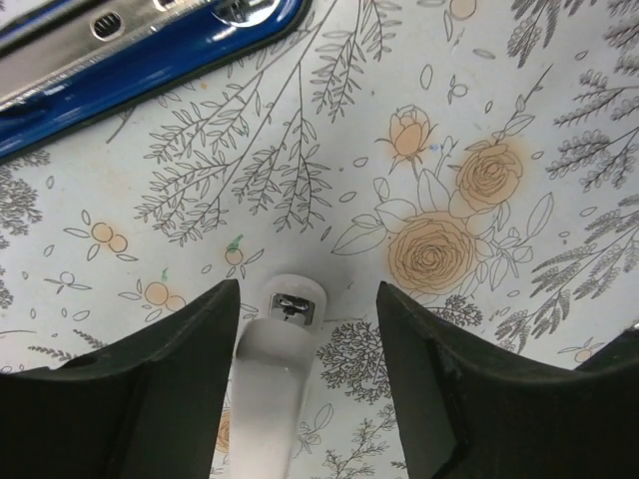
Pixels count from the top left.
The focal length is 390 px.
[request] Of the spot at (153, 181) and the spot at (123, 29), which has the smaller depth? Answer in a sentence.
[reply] The spot at (123, 29) is nearer the lens.
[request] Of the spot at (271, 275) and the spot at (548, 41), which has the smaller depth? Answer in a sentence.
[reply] The spot at (548, 41) is nearer the lens.
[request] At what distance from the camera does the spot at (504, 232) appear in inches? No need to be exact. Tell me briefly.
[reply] Roughly 7in.
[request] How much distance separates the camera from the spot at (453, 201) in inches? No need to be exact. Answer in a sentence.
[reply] It's about 7in away.
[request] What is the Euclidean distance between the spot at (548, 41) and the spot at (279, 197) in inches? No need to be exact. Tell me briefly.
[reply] About 5in apart.
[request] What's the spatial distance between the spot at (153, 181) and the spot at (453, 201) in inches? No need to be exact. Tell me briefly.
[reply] Best guess: 5in.
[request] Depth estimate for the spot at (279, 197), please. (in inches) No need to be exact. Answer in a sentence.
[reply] It's about 6in away.
